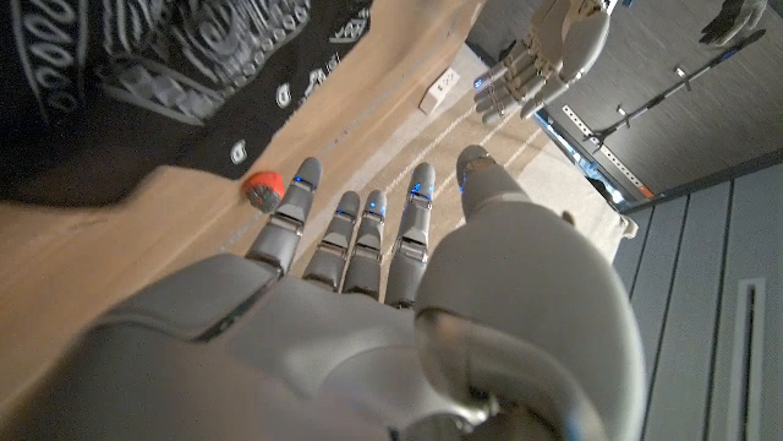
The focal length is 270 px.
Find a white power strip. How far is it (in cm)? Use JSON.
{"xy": [444, 83], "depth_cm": 84.2}
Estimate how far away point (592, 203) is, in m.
0.949
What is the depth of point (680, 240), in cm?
149.6
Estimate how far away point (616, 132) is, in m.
1.675
